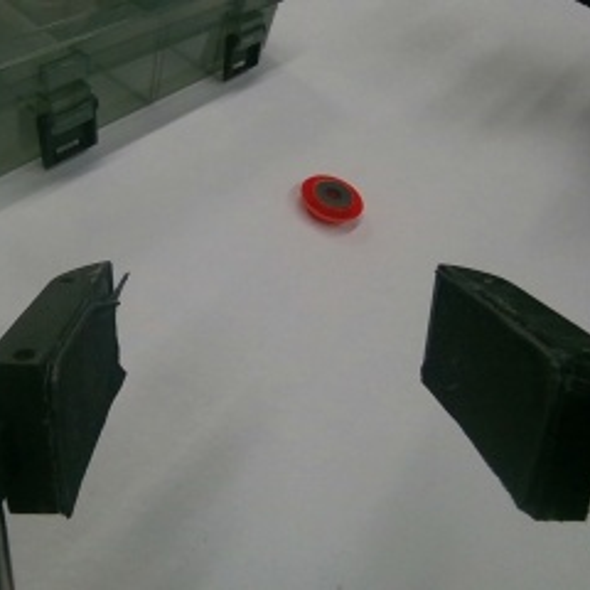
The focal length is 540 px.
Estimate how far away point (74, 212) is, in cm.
21.5
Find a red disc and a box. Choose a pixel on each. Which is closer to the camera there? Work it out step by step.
Red disc: at (333, 200), depth ≈ 23.9 cm
Box: at (11, 74), depth ≈ 18.6 cm
Compare the depths: 18.6 < 23.9
Closer to the camera: box
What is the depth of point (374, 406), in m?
0.188
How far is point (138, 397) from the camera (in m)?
0.173
